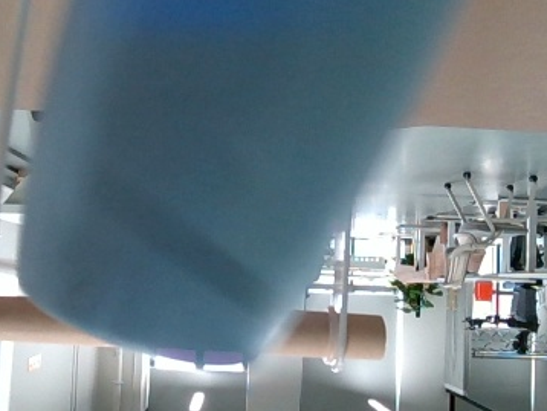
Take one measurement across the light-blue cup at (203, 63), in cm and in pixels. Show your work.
Real size: about 6.7 cm
Opposite edges: (72, 6), (383, 141)
Size in pixels = sqrt((383 - 72)^2 + (141 - 6)^2) = 339 px
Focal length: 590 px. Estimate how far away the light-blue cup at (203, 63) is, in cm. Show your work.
Depth = focal length * real size / size in pixels = 590 * 6.7 / 339 = 11.7 cm
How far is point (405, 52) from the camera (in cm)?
11.5
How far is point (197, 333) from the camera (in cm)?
11.5
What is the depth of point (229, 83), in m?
0.107
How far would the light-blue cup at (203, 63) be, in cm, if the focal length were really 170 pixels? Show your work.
Depth = focal length * real size / size in pixels = 170 * 6.7 / 339 = 3.4 cm
